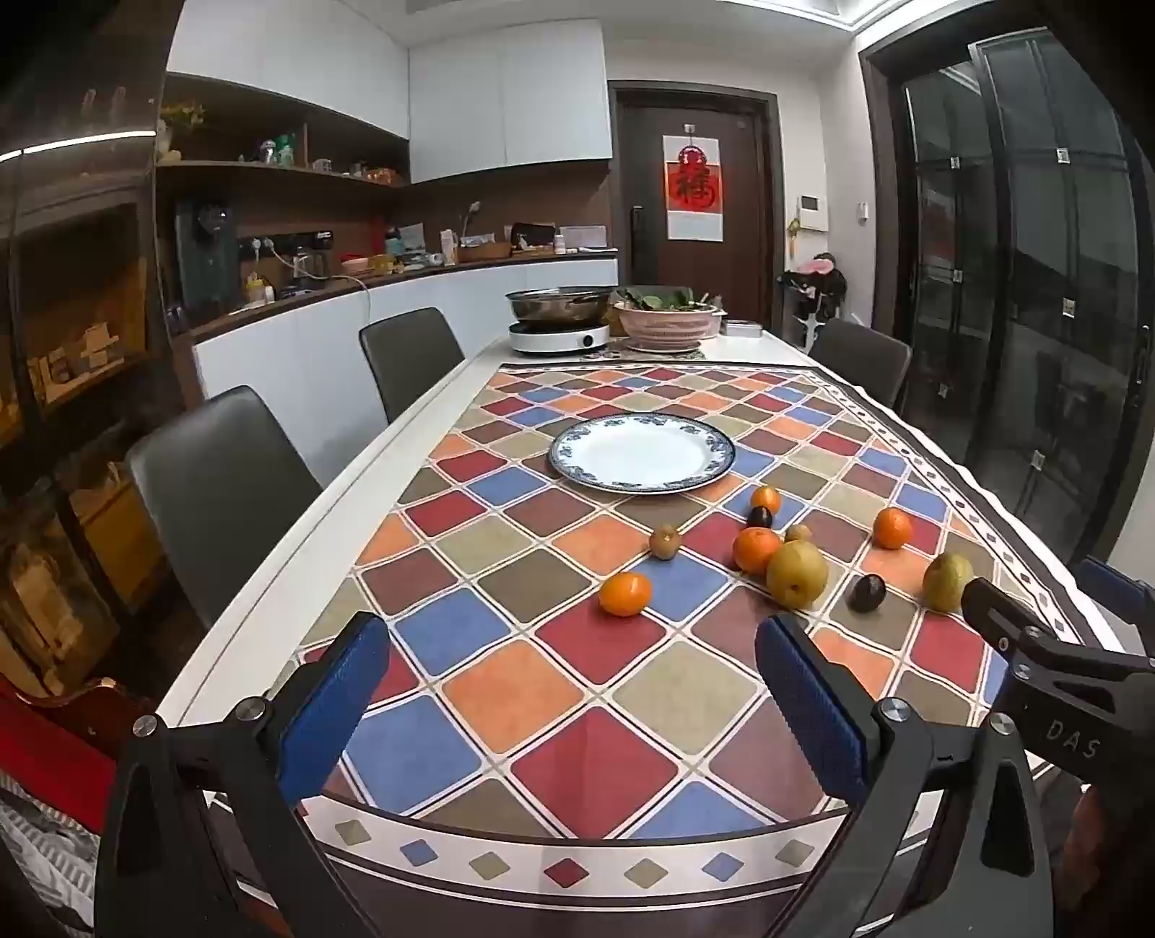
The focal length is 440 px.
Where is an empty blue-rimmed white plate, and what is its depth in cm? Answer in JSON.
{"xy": [642, 454], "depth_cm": 52.7}
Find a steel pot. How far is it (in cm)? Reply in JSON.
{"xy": [557, 317], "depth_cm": 97.0}
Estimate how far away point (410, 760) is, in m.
0.210
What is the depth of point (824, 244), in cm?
197.3
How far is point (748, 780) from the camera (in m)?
0.189
